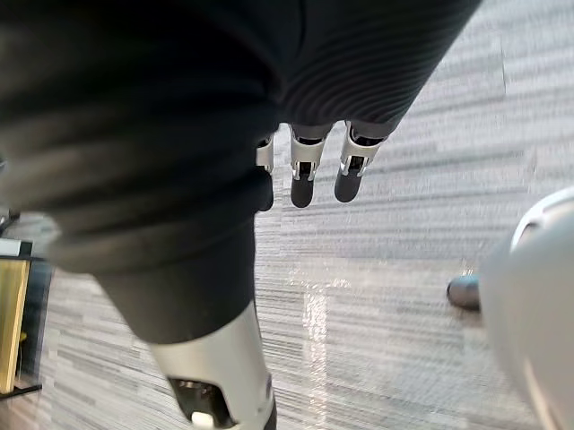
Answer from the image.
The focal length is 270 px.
Question: Would you say the spot at x=130, y=185 sits under 7 cm away from the camera? (Y/N)
Answer: Y.

Question: What distance is the spot at x=396, y=83 from the camera at in cm?
Answer: Around 8.0 cm.

Question: What distance is the spot at x=482, y=26 from the camera at in cm?
Answer: Around 53.8 cm.

Question: Give me the range from the camera to the spot at x=468, y=223. In cm, please.
Answer: Around 50.8 cm.

